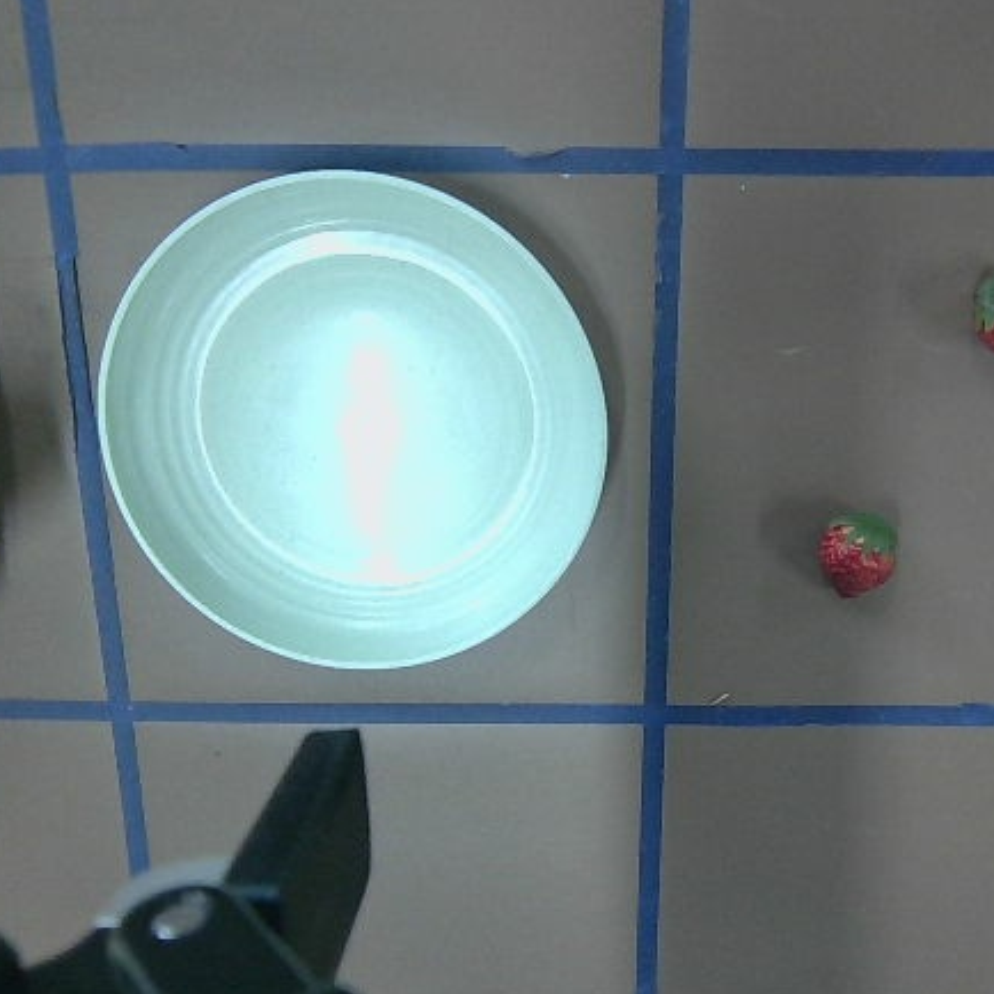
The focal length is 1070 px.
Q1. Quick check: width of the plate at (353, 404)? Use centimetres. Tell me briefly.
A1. The plate at (353, 404) is roughly 19.6 centimetres across.

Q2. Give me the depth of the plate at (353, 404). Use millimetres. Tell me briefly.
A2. In camera coordinates, the plate at (353, 404) has a depth of 434 millimetres.

